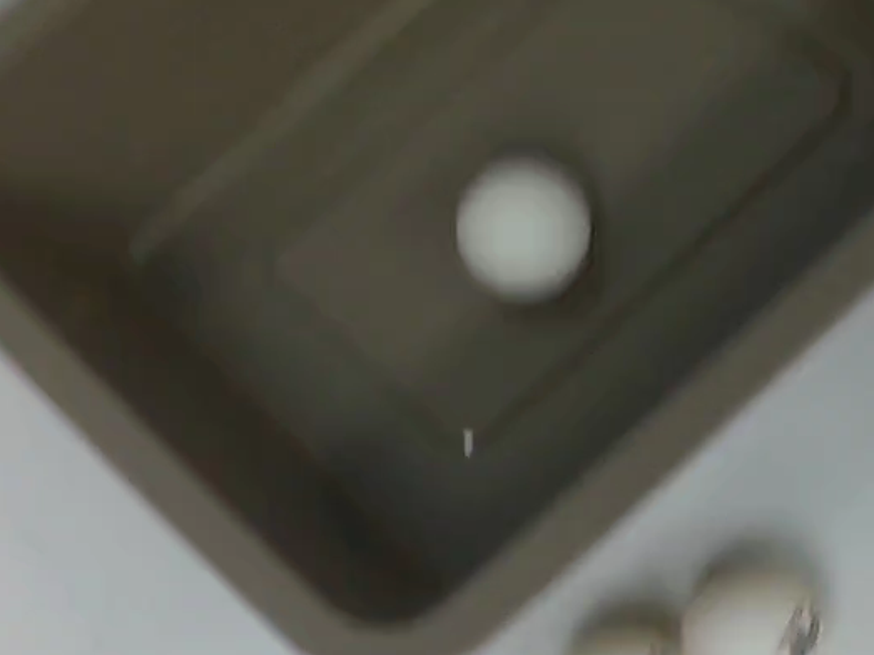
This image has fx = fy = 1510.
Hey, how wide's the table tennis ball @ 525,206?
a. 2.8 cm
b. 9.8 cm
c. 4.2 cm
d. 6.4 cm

c.

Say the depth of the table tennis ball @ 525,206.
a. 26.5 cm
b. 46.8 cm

b.

